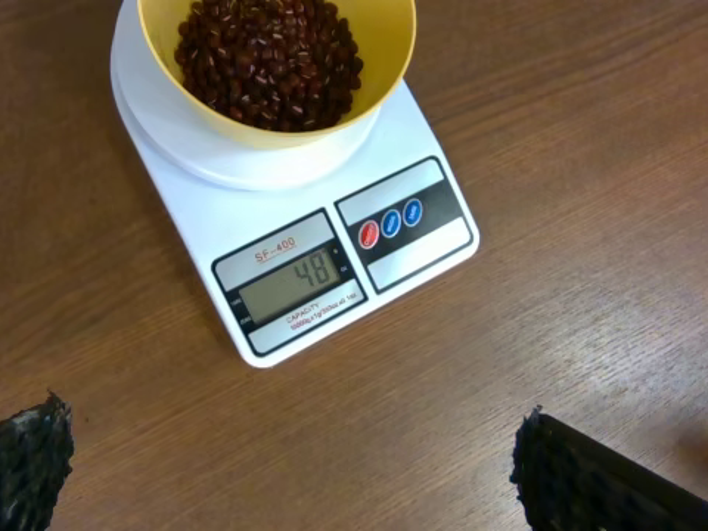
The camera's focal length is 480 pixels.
Operator: gripper-frame offset to the pale-yellow bowl at x=378, y=27 in cm?
Robot: 3.8 centimeters right, then 7.4 centimeters up, then 19.1 centimeters forward
Operator: What is the current distance between the fingertips and the white scale at x=325, y=223 in cm?
Robot: 17.2 centimeters
Operator: Would the gripper have to move left or right to meet the display at x=269, y=295?
Robot: left
Operator: How far ahead of your fingertips is the display at x=269, y=295, counting only the way the gripper faces in cm?
Robot: 14.7 centimeters
